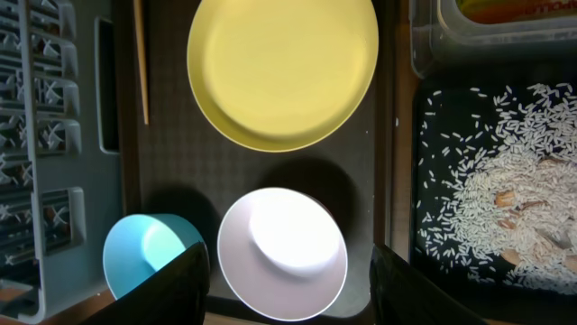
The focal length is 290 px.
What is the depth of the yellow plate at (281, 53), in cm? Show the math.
True span: about 17.9 cm
Edges: (188, 75), (371, 75)
Apparent span = 371 - 188 = 183 px
Depth = focal length * true span / apparent span = 290 * 17.9 / 183 = 28.4 cm
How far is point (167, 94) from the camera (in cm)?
32.9
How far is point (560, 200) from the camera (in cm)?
22.4
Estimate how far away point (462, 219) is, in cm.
24.9
